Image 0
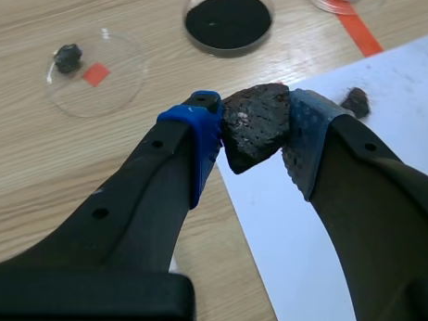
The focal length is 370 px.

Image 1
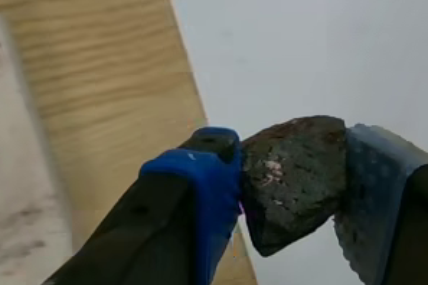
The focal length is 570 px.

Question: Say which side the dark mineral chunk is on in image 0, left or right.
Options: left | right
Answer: right

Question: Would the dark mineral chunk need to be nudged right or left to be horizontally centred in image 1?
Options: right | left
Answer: left

